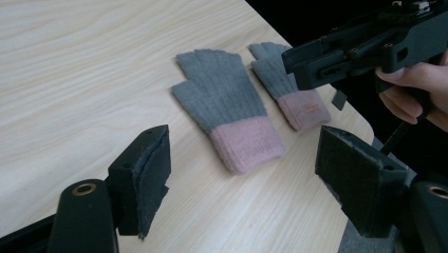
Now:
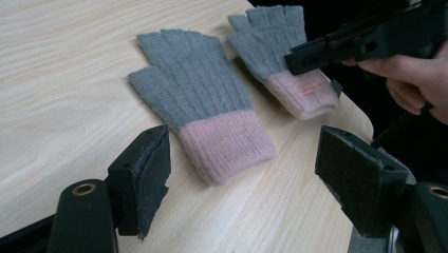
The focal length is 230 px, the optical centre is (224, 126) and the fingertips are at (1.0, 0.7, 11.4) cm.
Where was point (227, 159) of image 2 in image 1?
[248, 155]
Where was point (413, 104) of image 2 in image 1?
[410, 113]
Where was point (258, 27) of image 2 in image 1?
[272, 54]
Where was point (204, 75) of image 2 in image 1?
[229, 87]
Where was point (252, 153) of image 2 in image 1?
[266, 151]
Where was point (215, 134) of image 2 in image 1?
[238, 135]
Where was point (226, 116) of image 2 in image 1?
[246, 121]
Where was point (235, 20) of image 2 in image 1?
[255, 48]
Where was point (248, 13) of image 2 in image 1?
[263, 44]
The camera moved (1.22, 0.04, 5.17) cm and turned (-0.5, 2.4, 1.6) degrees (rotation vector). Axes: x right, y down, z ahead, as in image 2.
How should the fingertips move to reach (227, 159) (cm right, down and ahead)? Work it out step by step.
Match in image 1: (248, 155)
Lens distortion: small
Without the rotation = (248, 155) rotated by (0.5, -2.4, -1.6) degrees = (239, 152)
Parallax in x = 239 - 227 = 12 px
Pixels from centre = 239 - 224 = 15 px
Depth = (focal length · move right - pixels from centre · move ahead) / parallax = (230 · 1.22 - 15 · 5.17) / 12 = (280.6 - 77.55) / 12 = 203.05 / 12 = 16.9 cm
Right of the camera = (x - centre x) · depth / focal length = (227 - 224) · 16.9 / 230 = 0.2 cm
Down from the camera = (y - centre y) · depth / focal length = (159 - 126) · 16.9 / 230 = 2.4 cm
Offset = (right, down, depth) - fingertips = (0.2, 2.4, 16.9) - (1.0, 0.7, 11.4) = (-0.8, 1.7, 5.5) cm
Between the fingers? no
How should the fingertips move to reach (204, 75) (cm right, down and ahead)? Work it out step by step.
Match in image 1: (229, 87)
Lens distortion: small
Without the rotation = (229, 87) rotated by (0.5, -2.4, -1.6) degrees = (218, 85)
Parallax in x = 218 - 204 = 14 px
Pixels from centre = 218 - 224 = -6 px
Depth = (focal length · move right - pixels from centre · move ahead) / parallax = (230 · 1.22 - (-6) · 5.17) / 14 = (280.6 - (-31.02)) / 14 = 311.62 / 14 = 22.3 cm
Right of the camera = (x - centre x) · depth / focal length = (204 - 224) · 22.3 / 230 = -1.9 cm
Down from the camera = (y - centre y) · depth / focal length = (75 - 126) · 22.3 / 230 = -4.9 cm
Offset = (right, down, depth) - fingertips = (-1.9, -4.9, 22.3) - (1.0, 0.7, 11.4) = (-2.9, -5.6, 10.9) cm
Between the fingers? no
